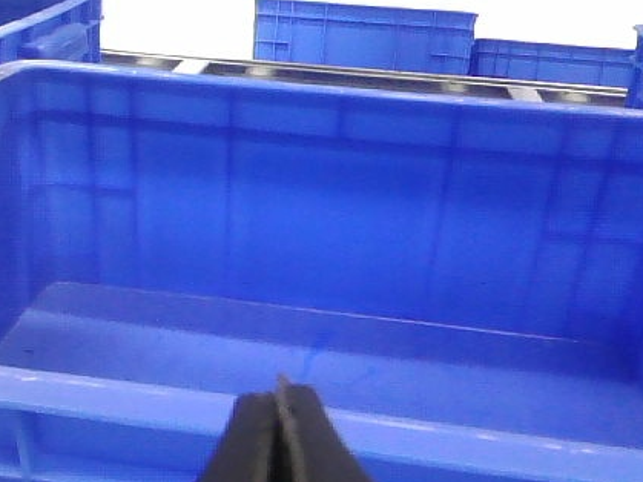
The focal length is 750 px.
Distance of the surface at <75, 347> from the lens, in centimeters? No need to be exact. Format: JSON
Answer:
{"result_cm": 47}
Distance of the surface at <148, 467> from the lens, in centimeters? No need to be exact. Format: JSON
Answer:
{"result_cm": 20}
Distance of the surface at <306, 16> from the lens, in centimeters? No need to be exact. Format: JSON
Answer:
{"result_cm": 149}
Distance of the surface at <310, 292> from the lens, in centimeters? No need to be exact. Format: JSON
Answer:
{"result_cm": 52}
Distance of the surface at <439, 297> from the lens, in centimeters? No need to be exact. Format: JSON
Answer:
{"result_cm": 52}
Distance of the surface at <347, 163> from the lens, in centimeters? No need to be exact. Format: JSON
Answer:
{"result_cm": 48}
